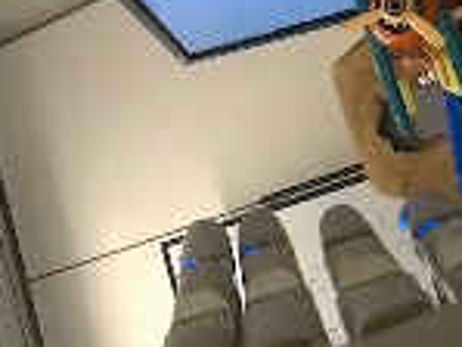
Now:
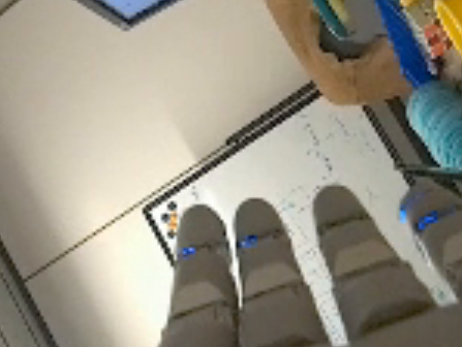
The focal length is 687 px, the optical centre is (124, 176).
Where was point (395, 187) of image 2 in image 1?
hidden
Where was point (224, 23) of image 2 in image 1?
[285, 82]
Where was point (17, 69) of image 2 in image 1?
[70, 73]
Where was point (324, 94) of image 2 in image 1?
[369, 179]
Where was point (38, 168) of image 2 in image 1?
[68, 175]
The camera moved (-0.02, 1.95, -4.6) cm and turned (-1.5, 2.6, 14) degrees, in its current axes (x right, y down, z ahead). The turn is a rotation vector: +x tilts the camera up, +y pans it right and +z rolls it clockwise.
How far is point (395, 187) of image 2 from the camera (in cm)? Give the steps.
Same point in image 1: hidden, so can't triangulate
Depth ≈ 206.5 cm
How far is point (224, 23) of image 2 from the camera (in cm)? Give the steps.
Same point in image 1: (285, 82)
Lens distortion: small, but non-square pixels can throw off triangulation
Depth ≈ 246.3 cm
